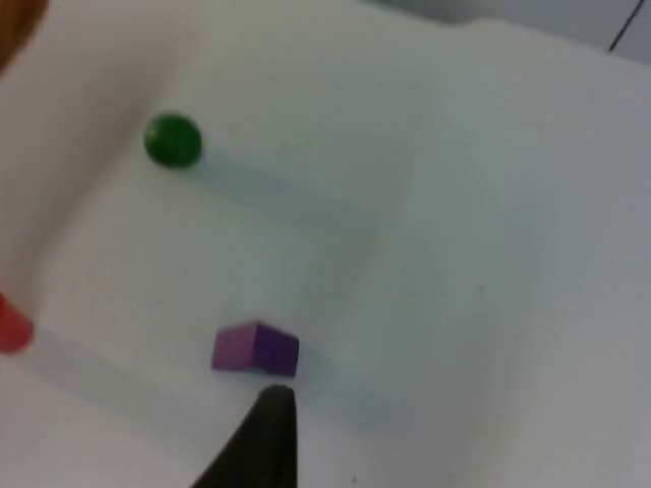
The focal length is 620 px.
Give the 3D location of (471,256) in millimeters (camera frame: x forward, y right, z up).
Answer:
(484, 115, 4)

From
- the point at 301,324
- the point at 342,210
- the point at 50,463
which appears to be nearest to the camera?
the point at 50,463

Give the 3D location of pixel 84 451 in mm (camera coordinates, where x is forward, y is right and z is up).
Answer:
(401, -153, -122)

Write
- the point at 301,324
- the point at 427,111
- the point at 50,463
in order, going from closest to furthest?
the point at 50,463, the point at 301,324, the point at 427,111

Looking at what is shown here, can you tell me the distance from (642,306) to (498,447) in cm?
16.4

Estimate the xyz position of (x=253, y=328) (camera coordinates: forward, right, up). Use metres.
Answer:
(0.413, -0.047, -0.045)

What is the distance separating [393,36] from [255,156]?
0.185 meters

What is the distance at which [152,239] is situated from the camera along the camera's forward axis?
47.0 centimetres

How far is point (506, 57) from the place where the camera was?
57.8 centimetres

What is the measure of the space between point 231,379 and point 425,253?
0.579ft

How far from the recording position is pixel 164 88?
53.3 cm

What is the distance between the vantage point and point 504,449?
0.422 meters

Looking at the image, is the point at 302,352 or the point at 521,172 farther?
the point at 521,172

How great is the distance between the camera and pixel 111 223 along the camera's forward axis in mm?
473

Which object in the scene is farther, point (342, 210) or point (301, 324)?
point (342, 210)

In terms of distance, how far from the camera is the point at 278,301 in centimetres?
45.6

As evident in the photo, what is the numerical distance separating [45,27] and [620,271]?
0.527m

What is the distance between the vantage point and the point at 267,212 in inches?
19.19

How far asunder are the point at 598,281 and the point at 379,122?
219 mm

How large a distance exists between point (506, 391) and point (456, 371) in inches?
1.45

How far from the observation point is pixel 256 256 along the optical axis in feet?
1.543

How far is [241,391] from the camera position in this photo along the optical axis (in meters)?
0.425

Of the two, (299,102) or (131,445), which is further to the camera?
(299,102)
